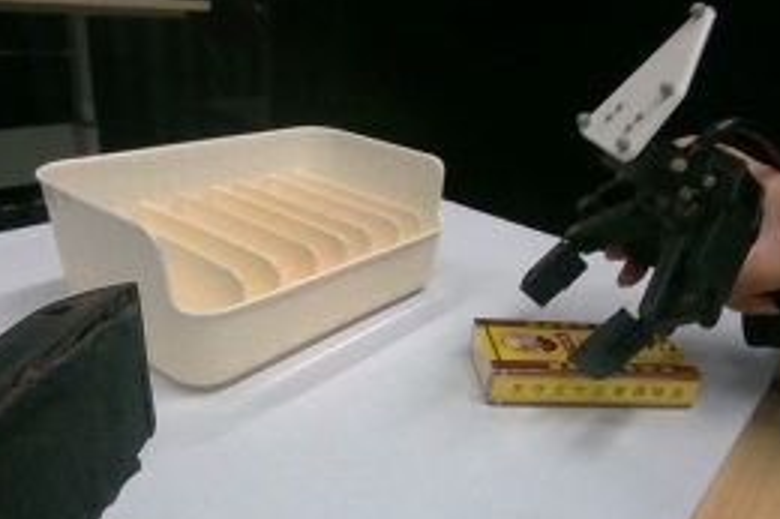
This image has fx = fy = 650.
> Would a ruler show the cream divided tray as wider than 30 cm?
no
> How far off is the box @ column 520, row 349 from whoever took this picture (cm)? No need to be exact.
37 cm
